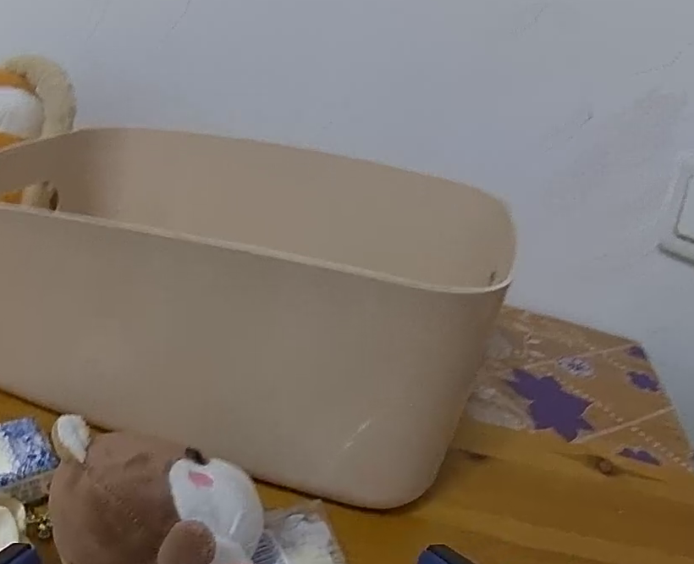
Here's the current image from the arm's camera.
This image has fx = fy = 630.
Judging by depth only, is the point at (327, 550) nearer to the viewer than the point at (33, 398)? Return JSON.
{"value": true}

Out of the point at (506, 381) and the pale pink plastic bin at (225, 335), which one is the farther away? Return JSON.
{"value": "point at (506, 381)"}

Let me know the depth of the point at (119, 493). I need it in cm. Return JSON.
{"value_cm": 17.2}

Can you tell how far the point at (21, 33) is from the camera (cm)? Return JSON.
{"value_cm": 51.9}

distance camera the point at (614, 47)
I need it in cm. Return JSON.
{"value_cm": 46.4}

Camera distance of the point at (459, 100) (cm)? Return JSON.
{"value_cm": 50.1}

